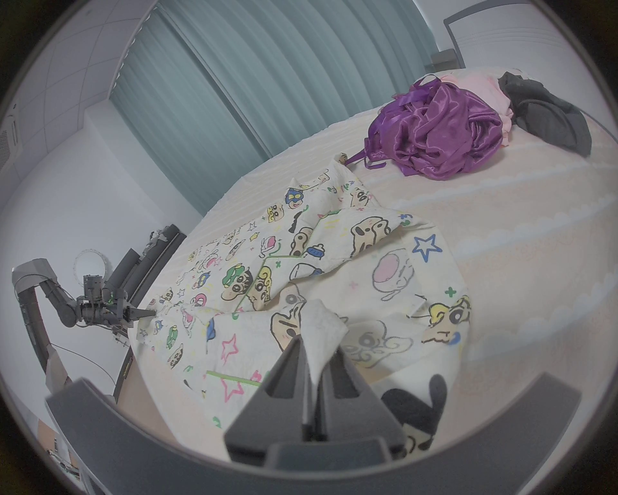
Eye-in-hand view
How much more distant than point 450,221 is point 295,172? I need it in inches. 14.4 inches
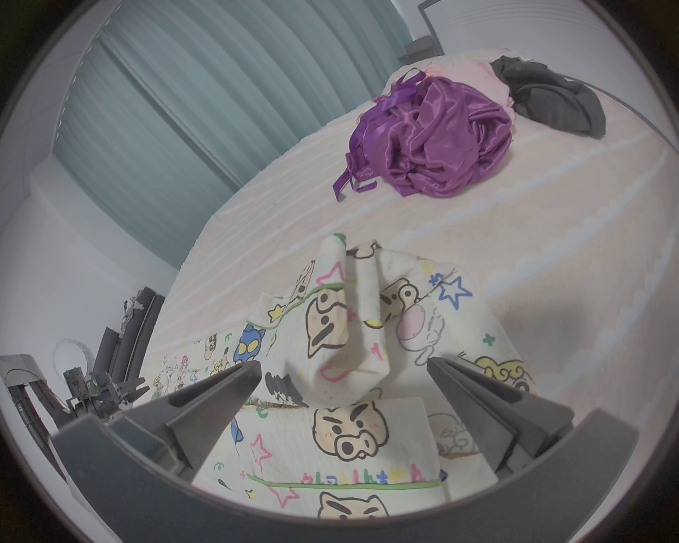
How much more distant than point 487,284 is point 370,182? I need it in inches. 5.8 inches
